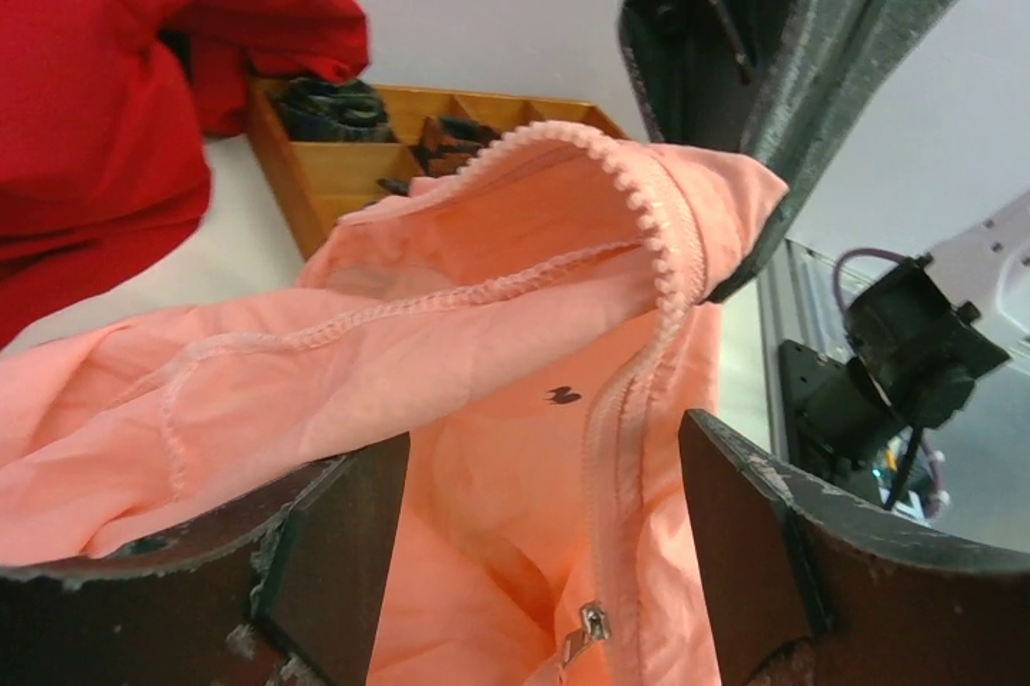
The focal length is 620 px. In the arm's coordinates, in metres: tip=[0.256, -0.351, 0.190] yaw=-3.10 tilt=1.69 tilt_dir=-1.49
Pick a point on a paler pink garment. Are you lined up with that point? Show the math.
Paler pink garment: pixel (489, 325)
Where the gripper would land if lowered straight down: (428, 653)
Error right in the picture ~ -0.022 m (as if seen from straight overhead; perspective puts the point's pixel right of the landing spot)
Error up in the picture ~ -0.013 m (as if seen from straight overhead; perspective puts the point's pixel above the landing spot)
Picture right, in the arm's axes = (cos(yaw), sin(yaw)) = (cos(-3.10), sin(-3.10)) = (-0.999, -0.042)
Picture up, in the arm's axes = (-sin(yaw), cos(yaw)) = (0.042, -0.999)
Move = error right * picture right + error up * picture up = -0.022 * (-0.999, -0.042) + (-0.013) * (0.042, -0.999) = (0.021, 0.014) m
Goal = tip + move = (0.256, -0.351) + (0.021, 0.014) = (0.277, -0.337) m
Distance to move = sqrt(0.021**2 + 0.014**2) = 0.025 m
Lined up (within 0.02 m)? 0.025 >= 0.02, so no
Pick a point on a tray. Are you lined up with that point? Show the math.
Tray: pixel (325, 165)
Where the gripper would land if lowered straight down: (428, 653)
Error right in the picture ~ -0.120 m
Error up in the picture ~ 0.309 m
Picture right, in the arm's axes = (cos(yaw), sin(yaw)) = (cos(-3.10), sin(-3.10)) = (-0.999, -0.042)
Picture up, in the arm's axes = (-sin(yaw), cos(yaw)) = (0.042, -0.999)
Move = error right * picture right + error up * picture up = -0.120 * (-0.999, -0.042) + 0.309 * (0.042, -0.999) = (0.133, -0.304) m
Goal = tip + move = (0.256, -0.351) + (0.133, -0.304) = (0.389, -0.655) m
Distance to move = sqrt(0.133**2 + (-0.304)**2) = 0.332 m
Lined up (within 0.02 m)? 0.332 >= 0.02, so no
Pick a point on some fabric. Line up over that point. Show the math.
Fabric: pixel (72, 179)
Where the gripper would land if lowered straight down: (428, 653)
Error right in the picture ~ -0.190 m
Error up in the picture ~ 0.147 m
Picture right, in the arm's axes = (cos(yaw), sin(yaw)) = (cos(-3.10), sin(-3.10)) = (-0.999, -0.042)
Picture up, in the arm's axes = (-sin(yaw), cos(yaw)) = (0.042, -0.999)
Move = error right * picture right + error up * picture up = -0.190 * (-0.999, -0.042) + 0.147 * (0.042, -0.999) = (0.196, -0.139) m
Goal = tip + move = (0.256, -0.351) + (0.196, -0.139) = (0.452, -0.490) m
Distance to move = sqrt(0.196**2 + (-0.139)**2) = 0.240 m
Lined up already (within 0.02 m)? 0.240 >= 0.02, so no
